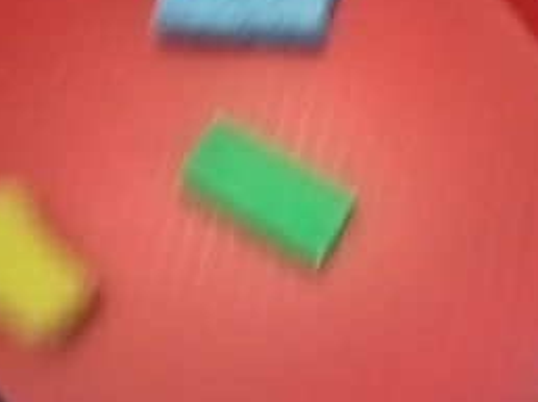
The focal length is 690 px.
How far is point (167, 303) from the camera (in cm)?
26.2
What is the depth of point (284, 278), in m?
0.263
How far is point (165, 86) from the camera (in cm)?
28.6
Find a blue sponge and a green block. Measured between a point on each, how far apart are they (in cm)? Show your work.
Blue sponge: pixel (211, 1), depth ≈ 28.1 cm
Green block: pixel (242, 176), depth ≈ 26.4 cm
Gap in the image plane ≈ 7.2 cm
Depth gap = 28.1 - 26.4 = 1.7 cm
Total distance = √(gap in the image plane² + depth gap²) = √(7.2² + 1.7²) = 7.4 cm
